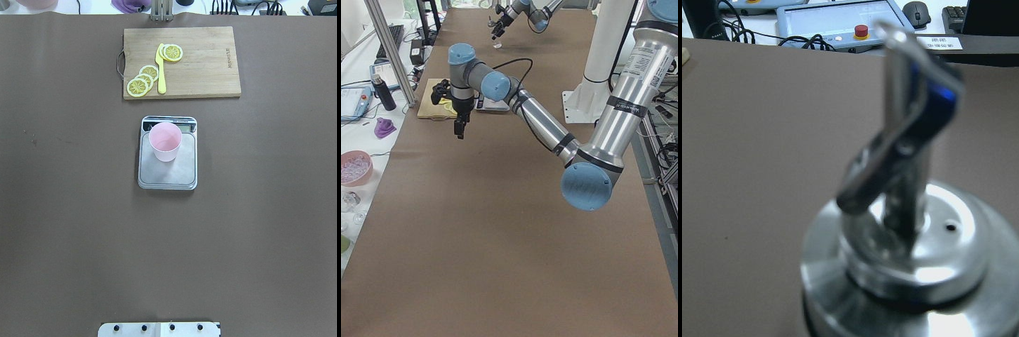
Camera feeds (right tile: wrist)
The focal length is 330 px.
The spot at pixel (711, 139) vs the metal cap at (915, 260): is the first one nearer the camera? No.
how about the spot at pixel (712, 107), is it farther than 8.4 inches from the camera Yes.
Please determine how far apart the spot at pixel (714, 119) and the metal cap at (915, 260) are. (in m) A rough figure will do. roughly 0.35 metres
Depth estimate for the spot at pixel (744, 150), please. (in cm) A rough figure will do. The camera is 37 centimetres from the spot at pixel (744, 150).
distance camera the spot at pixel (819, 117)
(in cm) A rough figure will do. Close to 41 centimetres.
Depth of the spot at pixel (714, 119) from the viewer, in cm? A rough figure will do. Roughly 41 centimetres.
